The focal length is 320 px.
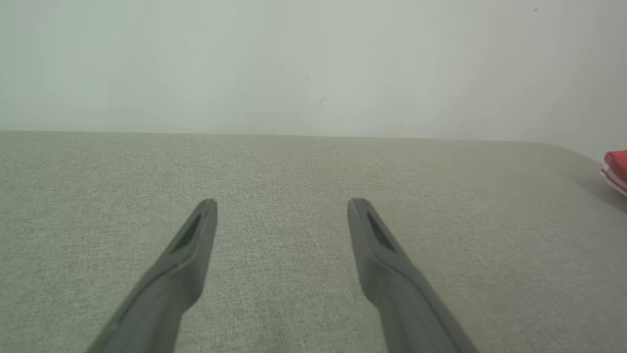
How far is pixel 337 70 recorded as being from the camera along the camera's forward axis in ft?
1.826

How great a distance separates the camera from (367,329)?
0.170 m

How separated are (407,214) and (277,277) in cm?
13.5

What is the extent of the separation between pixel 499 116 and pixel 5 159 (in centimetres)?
83.7

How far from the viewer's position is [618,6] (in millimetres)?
696

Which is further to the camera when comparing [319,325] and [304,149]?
[304,149]

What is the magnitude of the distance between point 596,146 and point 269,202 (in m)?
1.048

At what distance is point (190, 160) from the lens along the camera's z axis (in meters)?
0.289

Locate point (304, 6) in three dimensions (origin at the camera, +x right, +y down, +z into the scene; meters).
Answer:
(-0.014, -0.252, 0.488)

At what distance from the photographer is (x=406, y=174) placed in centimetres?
34.3

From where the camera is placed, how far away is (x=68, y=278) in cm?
15.3

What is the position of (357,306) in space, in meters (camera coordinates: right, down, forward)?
(0.025, 0.074, 0.181)

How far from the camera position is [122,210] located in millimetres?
205

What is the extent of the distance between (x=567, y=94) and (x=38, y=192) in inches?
38.46

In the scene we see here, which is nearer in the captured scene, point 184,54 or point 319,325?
point 319,325

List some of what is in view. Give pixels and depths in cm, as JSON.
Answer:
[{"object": "pale wall", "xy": [251, 34], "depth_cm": 48.0}]

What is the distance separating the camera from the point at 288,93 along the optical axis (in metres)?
0.544

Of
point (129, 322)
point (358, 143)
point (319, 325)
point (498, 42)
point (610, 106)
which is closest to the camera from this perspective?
point (129, 322)
